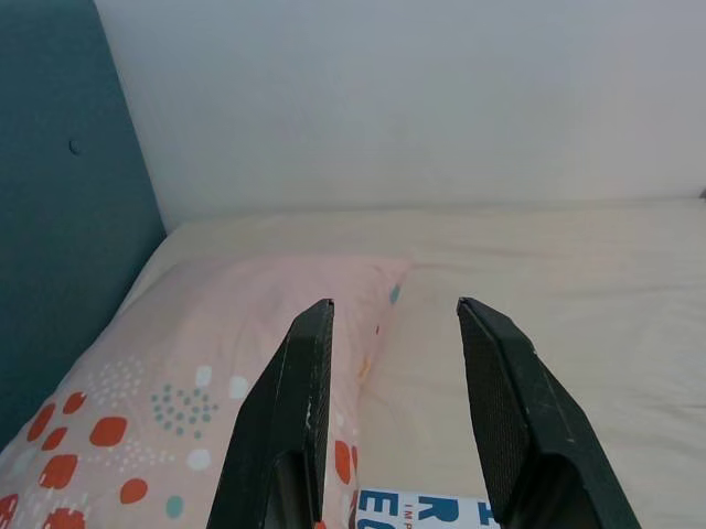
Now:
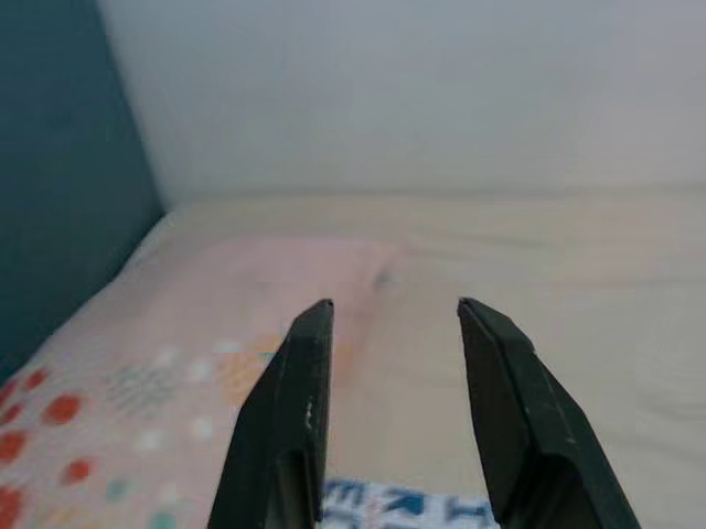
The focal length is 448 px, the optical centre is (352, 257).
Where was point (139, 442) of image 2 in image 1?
[190, 459]
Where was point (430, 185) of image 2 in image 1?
[426, 201]
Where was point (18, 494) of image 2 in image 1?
[79, 514]
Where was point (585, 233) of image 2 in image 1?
[576, 243]
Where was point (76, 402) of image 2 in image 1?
[122, 423]
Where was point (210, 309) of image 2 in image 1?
[240, 327]
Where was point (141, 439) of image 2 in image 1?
[191, 456]
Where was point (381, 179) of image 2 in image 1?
[379, 195]
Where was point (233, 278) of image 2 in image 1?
[258, 296]
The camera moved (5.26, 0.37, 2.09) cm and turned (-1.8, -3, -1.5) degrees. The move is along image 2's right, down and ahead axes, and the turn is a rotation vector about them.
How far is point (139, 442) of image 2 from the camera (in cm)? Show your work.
Same point in image 1: (190, 459)
Lens distortion: small
With the camera's turn undone = (190, 459) rotated by (1.8, 3, 1.5) degrees = (213, 435)
Disparity in x = 213 - 139 = 74 px
Pixels from centre = 213 - 352 = -139 px
Depth = (focal length × move right - pixels from centre × move ahead) / disparity = (448 × 5.26 - (-139) × 2.09) / 74 = (2356.48 - (-290.51)) / 74 = 2646.99 / 74 = 35.8 cm
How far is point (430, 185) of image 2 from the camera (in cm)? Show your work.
Same point in image 1: (426, 201)
Lens distortion: small
With the camera's turn undone = (426, 201) rotated by (1.8, 3, 1.5) degrees = (452, 188)
Disparity in x = 452 - 430 = 22 px
Pixels from centre = 452 - 352 = 100 px
Depth = (focal length × move right - pixels from centre × move ahead) / disparity = (448 × 5.26 - 100 × 2.09) / 22 = (2356.48 - 209) / 22 = 2147.48 / 22 = 97.6 cm
